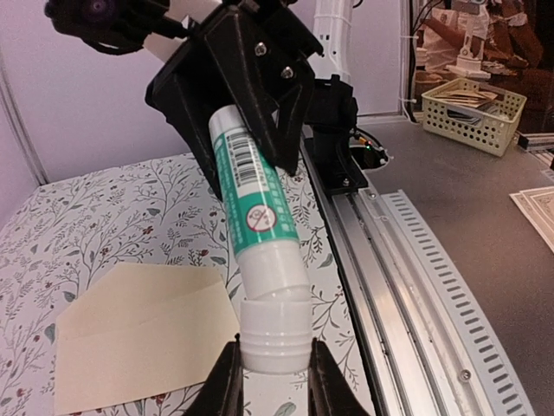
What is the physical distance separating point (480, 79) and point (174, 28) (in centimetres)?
126.4

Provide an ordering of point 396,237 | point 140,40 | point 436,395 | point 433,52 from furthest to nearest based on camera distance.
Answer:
1. point 433,52
2. point 396,237
3. point 436,395
4. point 140,40

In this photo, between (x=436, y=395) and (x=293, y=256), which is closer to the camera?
(x=293, y=256)

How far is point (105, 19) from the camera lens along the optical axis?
9.9 centimetres

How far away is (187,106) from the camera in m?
0.133

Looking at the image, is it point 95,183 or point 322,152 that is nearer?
point 322,152

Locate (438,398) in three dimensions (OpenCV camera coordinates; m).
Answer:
(0.135, 0.160, 0.181)

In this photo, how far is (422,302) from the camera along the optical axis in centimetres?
26.1

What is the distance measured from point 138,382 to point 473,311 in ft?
1.099

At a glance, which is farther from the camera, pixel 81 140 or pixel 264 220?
pixel 81 140

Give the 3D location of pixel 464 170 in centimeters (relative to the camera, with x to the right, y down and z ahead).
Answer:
(33.5, -6.0, 44.6)

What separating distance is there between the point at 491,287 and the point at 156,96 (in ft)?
1.168

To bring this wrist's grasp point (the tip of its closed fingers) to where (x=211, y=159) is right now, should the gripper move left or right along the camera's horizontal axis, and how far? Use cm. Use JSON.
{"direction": "left", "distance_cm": 2.7}

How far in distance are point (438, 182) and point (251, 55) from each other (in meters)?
0.414

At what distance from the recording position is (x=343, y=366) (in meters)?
0.226

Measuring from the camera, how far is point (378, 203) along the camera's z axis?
401 millimetres

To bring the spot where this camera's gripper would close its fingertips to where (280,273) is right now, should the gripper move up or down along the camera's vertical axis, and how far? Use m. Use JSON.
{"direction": "up", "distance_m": 0.031}

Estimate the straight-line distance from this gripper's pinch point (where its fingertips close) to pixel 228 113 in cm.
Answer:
9.6

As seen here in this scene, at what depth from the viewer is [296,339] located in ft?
0.262

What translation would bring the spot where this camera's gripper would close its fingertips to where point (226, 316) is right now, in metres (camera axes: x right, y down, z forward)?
(-0.049, 0.062, 0.188)

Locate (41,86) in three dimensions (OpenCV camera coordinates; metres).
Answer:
(-0.593, -0.300, 0.550)

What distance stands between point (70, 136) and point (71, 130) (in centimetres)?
1.8

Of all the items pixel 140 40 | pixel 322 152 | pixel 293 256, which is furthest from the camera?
pixel 322 152

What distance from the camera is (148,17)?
0.109 meters

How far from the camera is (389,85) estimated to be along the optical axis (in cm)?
64.3

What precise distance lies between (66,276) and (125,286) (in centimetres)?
12.1

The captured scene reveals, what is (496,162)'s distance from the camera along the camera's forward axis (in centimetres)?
45.5
